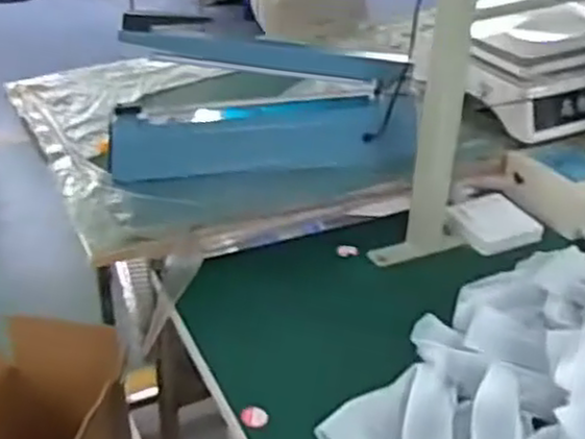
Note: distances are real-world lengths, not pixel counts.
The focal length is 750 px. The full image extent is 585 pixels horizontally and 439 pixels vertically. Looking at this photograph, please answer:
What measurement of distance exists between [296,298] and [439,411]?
26.9 centimetres

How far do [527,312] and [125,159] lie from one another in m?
0.509

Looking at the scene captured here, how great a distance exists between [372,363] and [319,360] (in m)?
0.064

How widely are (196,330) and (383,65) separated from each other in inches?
16.98

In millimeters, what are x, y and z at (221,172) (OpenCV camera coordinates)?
(-96, -64, 1016)

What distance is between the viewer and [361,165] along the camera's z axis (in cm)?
105.3

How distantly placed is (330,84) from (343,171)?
0.267m

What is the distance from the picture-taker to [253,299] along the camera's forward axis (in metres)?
0.925

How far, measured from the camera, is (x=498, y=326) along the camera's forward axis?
80.9cm

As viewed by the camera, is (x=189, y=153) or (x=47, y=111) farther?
(x=47, y=111)

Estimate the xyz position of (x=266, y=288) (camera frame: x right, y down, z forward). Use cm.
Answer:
(-3.3, 8.4, 93.6)

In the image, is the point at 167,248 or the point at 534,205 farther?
the point at 534,205

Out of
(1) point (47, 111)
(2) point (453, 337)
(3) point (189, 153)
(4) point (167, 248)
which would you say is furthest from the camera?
(1) point (47, 111)

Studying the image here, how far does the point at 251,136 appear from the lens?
1020 mm

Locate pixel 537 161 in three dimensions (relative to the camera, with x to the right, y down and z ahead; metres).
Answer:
(0.318, -0.079, 1.056)

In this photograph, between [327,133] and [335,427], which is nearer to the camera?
[335,427]

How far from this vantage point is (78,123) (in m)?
1.162

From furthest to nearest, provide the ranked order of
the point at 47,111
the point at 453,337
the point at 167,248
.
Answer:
1. the point at 47,111
2. the point at 167,248
3. the point at 453,337

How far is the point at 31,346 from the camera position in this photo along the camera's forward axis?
1.688 metres

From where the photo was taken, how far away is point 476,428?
0.702m

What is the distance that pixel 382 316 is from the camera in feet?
3.124

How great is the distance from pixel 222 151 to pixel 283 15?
2.684 ft

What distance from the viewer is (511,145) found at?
1.094 m
